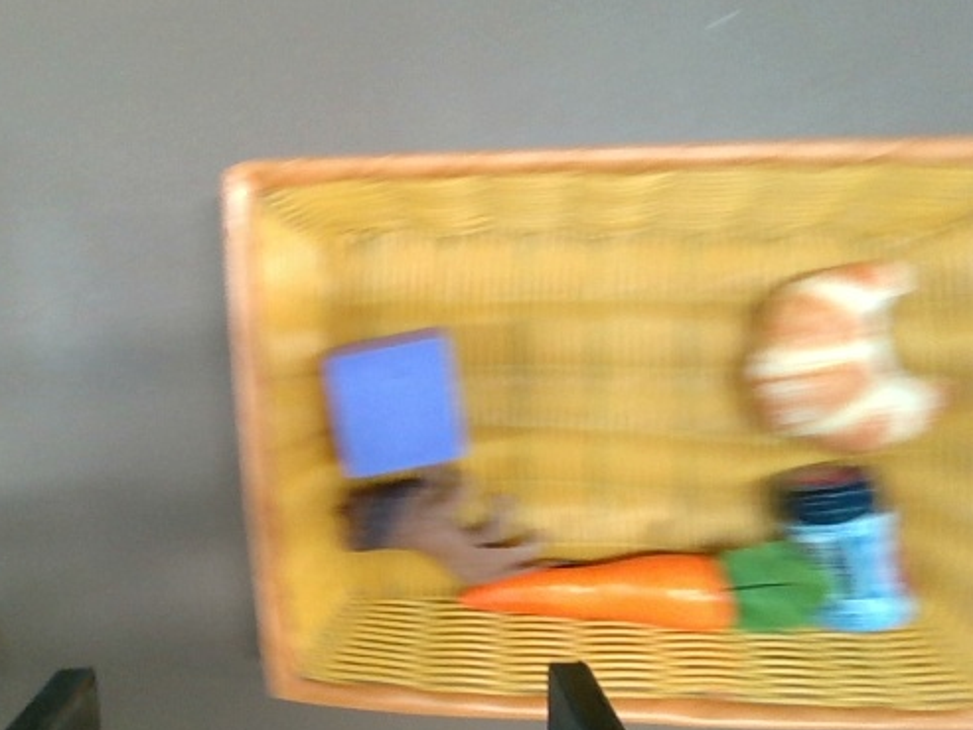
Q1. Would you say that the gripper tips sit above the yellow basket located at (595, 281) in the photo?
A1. No.

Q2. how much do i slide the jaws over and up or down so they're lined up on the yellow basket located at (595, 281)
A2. 13.2 centimeters right / 9.3 centimeters up.

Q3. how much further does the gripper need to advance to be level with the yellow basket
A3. 26.4 centimeters.

